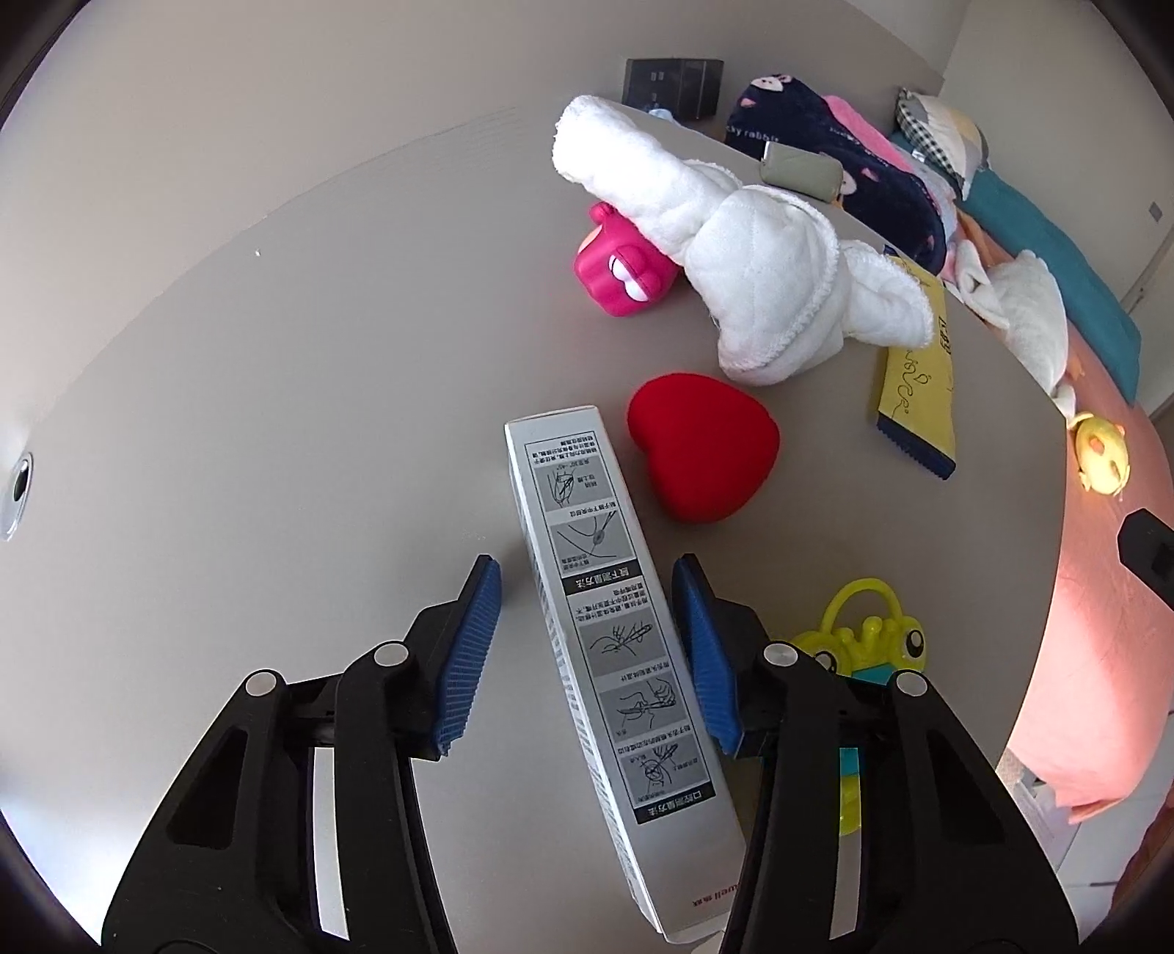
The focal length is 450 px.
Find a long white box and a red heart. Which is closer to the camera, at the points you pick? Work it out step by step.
Long white box: at (610, 661), depth ≈ 9.1 cm
Red heart: at (701, 445), depth ≈ 12.7 cm
Comparison: 9.1 < 12.7
Closer: long white box
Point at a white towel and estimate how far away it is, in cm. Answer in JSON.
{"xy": [734, 250], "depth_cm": 11.5}
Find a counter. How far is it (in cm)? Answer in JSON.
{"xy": [257, 441], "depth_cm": 14.0}
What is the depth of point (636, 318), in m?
0.18
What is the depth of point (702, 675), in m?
0.09
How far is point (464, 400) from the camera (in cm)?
15.3
